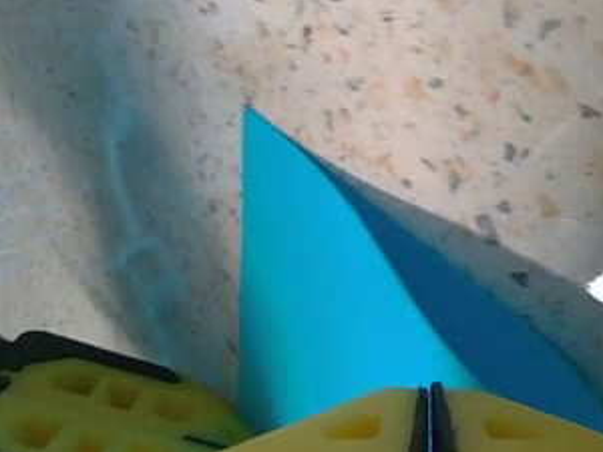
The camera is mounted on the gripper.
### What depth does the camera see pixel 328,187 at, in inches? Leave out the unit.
5.2

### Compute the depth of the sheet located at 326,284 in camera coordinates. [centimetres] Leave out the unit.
14.0

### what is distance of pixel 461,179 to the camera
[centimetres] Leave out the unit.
10.6

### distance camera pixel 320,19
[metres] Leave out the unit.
0.121

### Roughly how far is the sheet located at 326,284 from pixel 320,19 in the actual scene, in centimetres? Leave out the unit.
4.6

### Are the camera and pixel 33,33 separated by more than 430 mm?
nope

